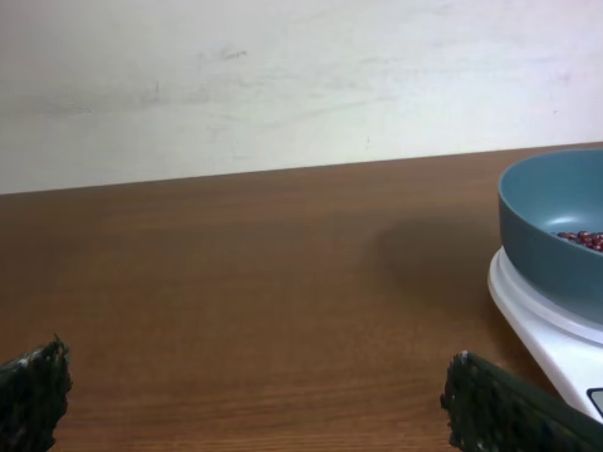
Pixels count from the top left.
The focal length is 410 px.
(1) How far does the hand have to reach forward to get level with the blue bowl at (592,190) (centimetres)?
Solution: 24.6 centimetres
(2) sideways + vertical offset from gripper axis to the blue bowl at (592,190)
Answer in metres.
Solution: Right 0.273 metres, down 0.049 metres
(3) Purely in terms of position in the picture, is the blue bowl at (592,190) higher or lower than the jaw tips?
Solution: Higher
